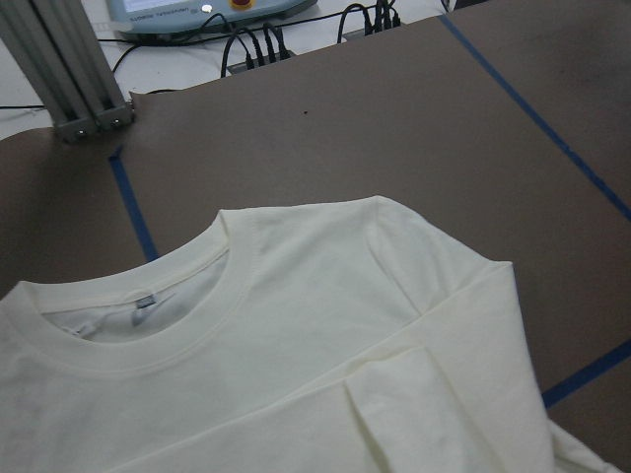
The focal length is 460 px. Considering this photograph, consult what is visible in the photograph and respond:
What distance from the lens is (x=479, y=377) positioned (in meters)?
0.353

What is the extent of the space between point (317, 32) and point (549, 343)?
510 mm

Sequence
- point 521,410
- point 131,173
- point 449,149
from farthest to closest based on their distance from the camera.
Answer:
point 131,173 → point 449,149 → point 521,410

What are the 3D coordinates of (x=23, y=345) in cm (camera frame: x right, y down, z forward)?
(-23.4, 8.5, 36.6)

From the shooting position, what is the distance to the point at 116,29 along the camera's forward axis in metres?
0.687

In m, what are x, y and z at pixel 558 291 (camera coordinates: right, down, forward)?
(0.197, 0.042, 0.372)

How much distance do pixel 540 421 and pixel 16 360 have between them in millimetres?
404

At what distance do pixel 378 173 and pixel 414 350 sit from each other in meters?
0.164

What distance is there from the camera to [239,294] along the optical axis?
1.300 ft

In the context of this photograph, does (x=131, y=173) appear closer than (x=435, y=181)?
No

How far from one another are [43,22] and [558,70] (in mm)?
464

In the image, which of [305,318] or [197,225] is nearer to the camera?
[305,318]

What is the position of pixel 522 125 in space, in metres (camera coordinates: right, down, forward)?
(0.192, -0.106, 0.426)

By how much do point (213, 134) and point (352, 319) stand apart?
23.5 centimetres

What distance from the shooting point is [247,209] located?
43.0cm

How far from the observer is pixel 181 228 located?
431 mm

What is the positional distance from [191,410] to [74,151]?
0.988ft

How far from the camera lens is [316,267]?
0.402 metres

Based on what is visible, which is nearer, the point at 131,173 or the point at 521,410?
the point at 521,410

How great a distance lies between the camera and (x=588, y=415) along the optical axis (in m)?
0.338

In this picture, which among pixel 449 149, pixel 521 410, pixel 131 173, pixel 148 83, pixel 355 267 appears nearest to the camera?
pixel 521 410

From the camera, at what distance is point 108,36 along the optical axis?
68.7cm

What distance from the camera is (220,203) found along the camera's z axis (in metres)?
0.438
